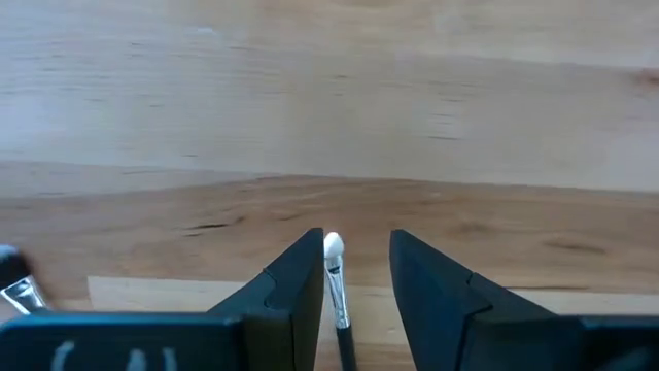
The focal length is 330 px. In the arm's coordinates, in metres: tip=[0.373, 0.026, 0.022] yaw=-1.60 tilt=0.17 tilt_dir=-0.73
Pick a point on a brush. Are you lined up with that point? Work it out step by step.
Brush: at (333, 242)
Going straight down, the gripper lands at: (353, 227)
Gap right in the picture ≈ -0.008 m
Gap up in the picture ≈ -0.005 m
Picture right, in the arm's axes = (cos(yaw), sin(yaw)) = (cos(-1.60), sin(-1.60)) = (-0.029, -1.000)
Picture up, in the arm's axes = (-sin(yaw), cos(yaw)) = (1.000, -0.029)
Move = gap right · picture right + gap up · picture up = -0.008 · (-0.029, -1.000) + (-0.005) · (1.000, -0.029) = (-0.005, 0.008) m
Goal = tip + move = (0.373, 0.026) + (-0.005, 0.008) = (0.368, 0.034) m
Distance to move = √((-0.005)² + 0.008²) = 0.009 m
Lined up (within 0.02 m)? 0.009 < 0.02, so yes
